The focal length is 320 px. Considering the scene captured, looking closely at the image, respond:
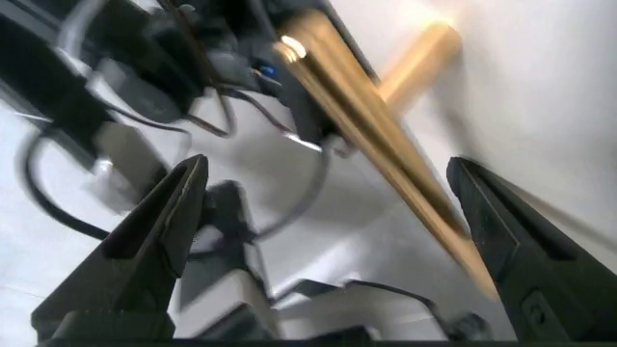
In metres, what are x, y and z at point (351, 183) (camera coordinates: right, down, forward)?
(0.107, 0.025, 0.788)

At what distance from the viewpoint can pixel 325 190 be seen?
793 mm

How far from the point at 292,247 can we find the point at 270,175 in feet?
1.005

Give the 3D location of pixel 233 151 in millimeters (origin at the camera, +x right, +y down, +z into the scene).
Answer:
(-158, -47, 675)

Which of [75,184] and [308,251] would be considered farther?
[308,251]

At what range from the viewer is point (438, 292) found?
28.56 inches

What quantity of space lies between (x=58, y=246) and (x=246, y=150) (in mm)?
491

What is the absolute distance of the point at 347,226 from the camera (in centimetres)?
92.6

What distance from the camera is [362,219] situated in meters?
0.915

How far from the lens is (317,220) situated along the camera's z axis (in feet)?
2.892

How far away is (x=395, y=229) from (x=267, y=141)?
17.81 inches

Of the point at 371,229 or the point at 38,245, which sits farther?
the point at 371,229

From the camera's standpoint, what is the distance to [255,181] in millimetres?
752

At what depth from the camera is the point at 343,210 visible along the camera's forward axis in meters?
0.870

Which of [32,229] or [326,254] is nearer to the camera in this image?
[32,229]

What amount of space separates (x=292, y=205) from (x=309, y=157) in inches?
6.60

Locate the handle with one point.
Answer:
(386,145)

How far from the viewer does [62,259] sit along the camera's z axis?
74.4 centimetres
